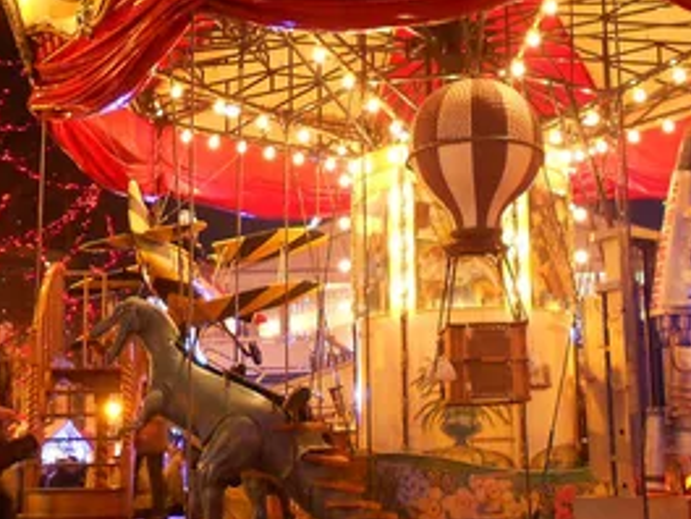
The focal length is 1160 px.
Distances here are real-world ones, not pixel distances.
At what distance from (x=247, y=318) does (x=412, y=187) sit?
2.85 metres

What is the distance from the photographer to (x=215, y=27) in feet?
38.5

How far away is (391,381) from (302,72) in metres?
3.96

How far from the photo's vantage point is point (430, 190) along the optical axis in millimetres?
9248

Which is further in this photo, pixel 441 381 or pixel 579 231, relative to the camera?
pixel 579 231

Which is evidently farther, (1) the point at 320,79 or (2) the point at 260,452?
(1) the point at 320,79

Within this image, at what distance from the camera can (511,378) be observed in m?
9.60

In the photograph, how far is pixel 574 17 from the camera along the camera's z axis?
1277cm

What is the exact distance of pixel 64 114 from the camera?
10.2 m

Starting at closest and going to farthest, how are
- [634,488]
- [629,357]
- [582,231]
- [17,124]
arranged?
[629,357]
[634,488]
[582,231]
[17,124]

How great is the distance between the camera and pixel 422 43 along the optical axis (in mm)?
12016

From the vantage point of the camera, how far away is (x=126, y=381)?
1141cm

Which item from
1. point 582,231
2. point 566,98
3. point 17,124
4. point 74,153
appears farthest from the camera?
point 17,124

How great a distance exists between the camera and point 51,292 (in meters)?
11.2

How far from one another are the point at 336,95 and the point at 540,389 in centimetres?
452

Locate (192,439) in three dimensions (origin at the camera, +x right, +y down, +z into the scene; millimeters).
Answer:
(-1106, 1304, 8648)

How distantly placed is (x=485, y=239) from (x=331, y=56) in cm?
486

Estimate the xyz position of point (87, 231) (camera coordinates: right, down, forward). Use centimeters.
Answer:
(-828, -92, 3824)

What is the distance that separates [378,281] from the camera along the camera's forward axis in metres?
12.2

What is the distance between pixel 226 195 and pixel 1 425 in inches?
314

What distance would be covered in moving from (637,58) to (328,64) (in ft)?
13.1

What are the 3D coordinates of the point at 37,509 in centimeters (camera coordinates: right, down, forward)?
(-235, 192, 925)

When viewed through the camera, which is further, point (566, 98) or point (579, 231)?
point (579, 231)
